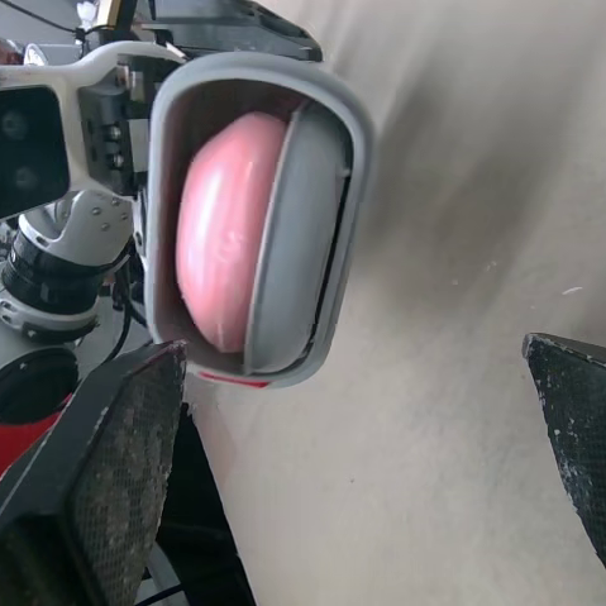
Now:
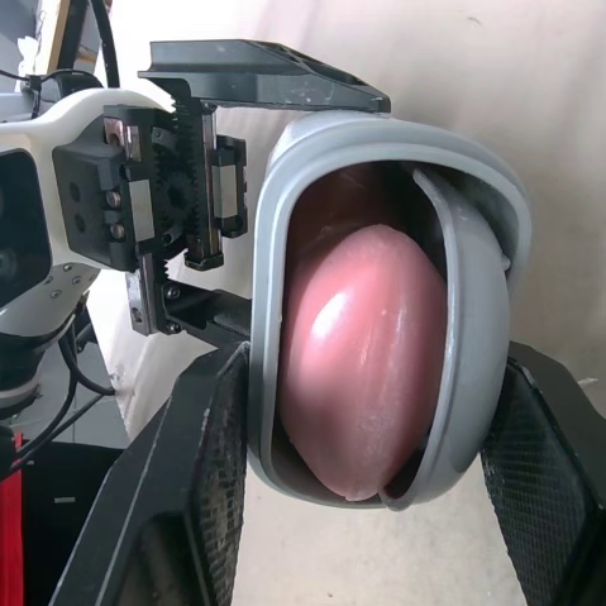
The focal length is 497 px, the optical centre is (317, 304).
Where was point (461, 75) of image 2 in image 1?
[441, 22]
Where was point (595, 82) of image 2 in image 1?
[540, 22]
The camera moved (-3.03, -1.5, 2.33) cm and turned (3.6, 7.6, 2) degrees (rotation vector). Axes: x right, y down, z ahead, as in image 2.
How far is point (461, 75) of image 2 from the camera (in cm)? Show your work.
Same point in image 1: (441, 22)
Lens distortion: small
Without the rotation = (441, 22) rotated by (-3.6, -7.6, -2) degrees = (361, 65)
Disparity in x = 361 - 461 = -100 px
Pixels from centre = 361 - 317 = 44 px
Depth = (focal length * move right - pixels from centre * move ahead) / disparity = (497 * (-3.03) - 44 * 2.33) / (-100) = (-1505.91 - 102.52) / (-100) = -1608.43 / (-100) = 16.1 cm
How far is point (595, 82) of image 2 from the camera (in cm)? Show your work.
Same point in image 1: (540, 22)
Lens distortion: small
Without the rotation = (540, 22) rotated by (-3.6, -7.6, -2) degrees = (451, 68)
Disparity in x = 451 - 595 = -144 px
Pixels from centre = 451 - 317 = 134 px
Depth = (focal length * move right - pixels from centre * move ahead) / disparity = (497 * (-3.03) - 134 * 2.33) / (-144) = (-1505.91 - 312.22) / (-144) = -1818.13 / (-144) = 12.6 cm
